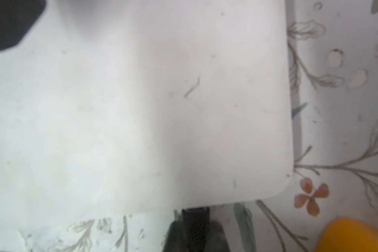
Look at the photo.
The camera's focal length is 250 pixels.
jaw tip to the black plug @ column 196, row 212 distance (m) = 0.009
